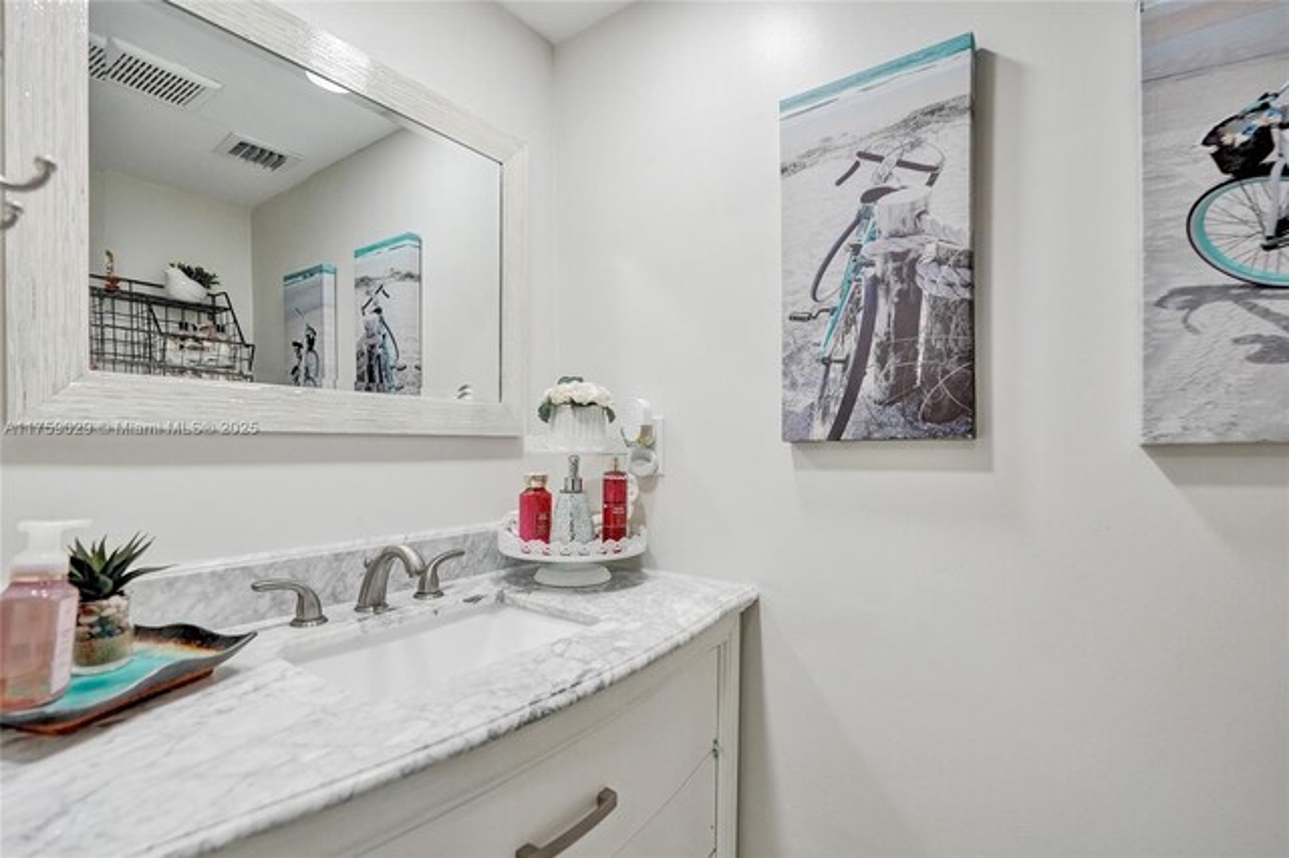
Query: Find the distance between the spot at pixel (282, 548) and the camera. Tell me briefly.
Result: It's 1042 millimeters away.
Query: Please report the distance between the lens and the beach canvas print at (881, 252). Tell me briefly.
Result: I'd estimate 1073 millimeters.
Query: Now determine: the white flower arrangement or the sink basin, which is farther from the camera? Tell me briefly.
Result: I'd go with the white flower arrangement.
Query: Camera-to-soap dispenser pump at (573, 508) range? Tell me briefly.
Result: Maybe 1238 millimeters.
Query: If I drew a straight line from the tiered cupcake stand at (568, 556) to the white flower arrangement at (575, 397), how long would it be? Tell me briefly.
Result: I'd say 275 millimeters.
